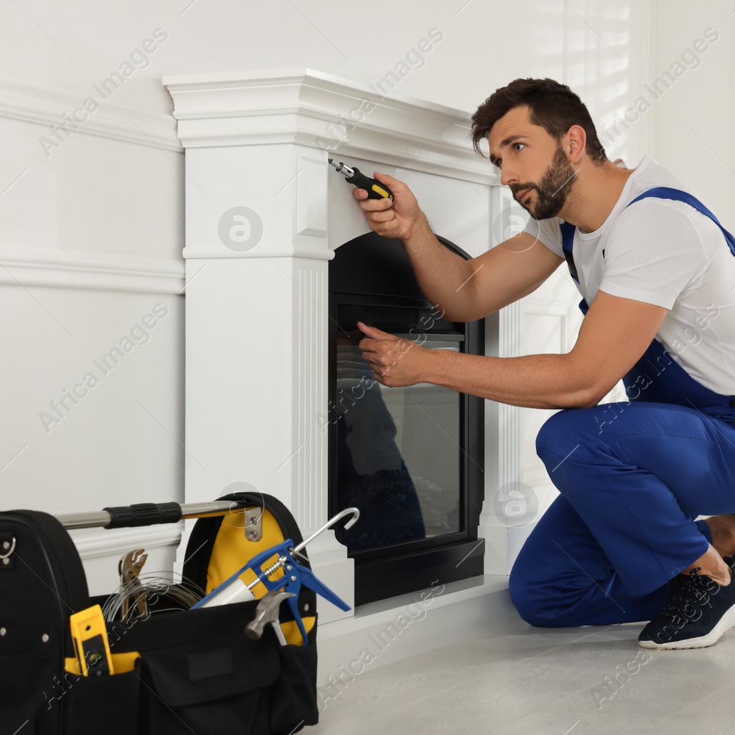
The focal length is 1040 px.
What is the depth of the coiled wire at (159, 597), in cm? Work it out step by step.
Opposite edges: (103, 613), (201, 589)
True span ≈ 15.3 cm
Span in pixels = √((201 - 103)² + (613 - 589)²) = 101 px
Distance from the camera = focal length × true span / span in pixels = 1040 × 15.3 / 101 = 157.5 cm
